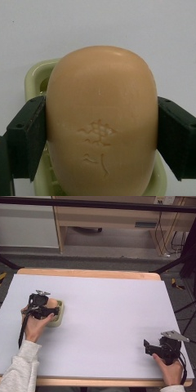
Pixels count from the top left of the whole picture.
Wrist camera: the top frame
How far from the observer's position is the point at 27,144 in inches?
2.58

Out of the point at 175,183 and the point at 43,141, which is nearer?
the point at 43,141

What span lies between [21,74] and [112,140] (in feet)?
0.44

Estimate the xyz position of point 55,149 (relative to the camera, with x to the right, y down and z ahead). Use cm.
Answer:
(-2.0, 2.4, 8.2)

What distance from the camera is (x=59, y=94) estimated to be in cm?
8.0

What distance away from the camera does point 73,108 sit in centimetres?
7.7

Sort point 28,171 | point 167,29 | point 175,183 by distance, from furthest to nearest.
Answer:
point 167,29, point 175,183, point 28,171

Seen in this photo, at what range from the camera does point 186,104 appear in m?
0.18

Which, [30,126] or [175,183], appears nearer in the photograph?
[30,126]

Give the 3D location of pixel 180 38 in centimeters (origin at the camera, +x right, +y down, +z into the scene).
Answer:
(9.5, -7.0, 21.6)

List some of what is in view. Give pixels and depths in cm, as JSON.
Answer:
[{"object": "pale green soap dish", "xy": [36, 80], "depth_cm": 14.3}]

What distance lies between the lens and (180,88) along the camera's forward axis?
0.19m

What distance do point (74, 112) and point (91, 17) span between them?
175 millimetres

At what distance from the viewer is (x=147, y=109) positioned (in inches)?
3.24

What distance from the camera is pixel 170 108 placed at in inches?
3.42

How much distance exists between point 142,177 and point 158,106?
0.03 meters

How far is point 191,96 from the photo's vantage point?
0.18 metres

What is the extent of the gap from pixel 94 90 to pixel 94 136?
0.066 ft
